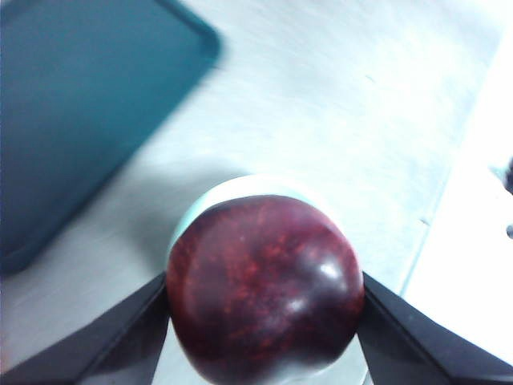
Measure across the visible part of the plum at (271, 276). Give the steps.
True size ≈ 5.5 cm
Opposite edges: (170, 307), (354, 251)
Size in the image = √((354 - 170)² + (307 - 251)²) = 192 px
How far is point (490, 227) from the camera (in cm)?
38.3
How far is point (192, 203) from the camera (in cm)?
29.7
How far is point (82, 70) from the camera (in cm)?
30.0
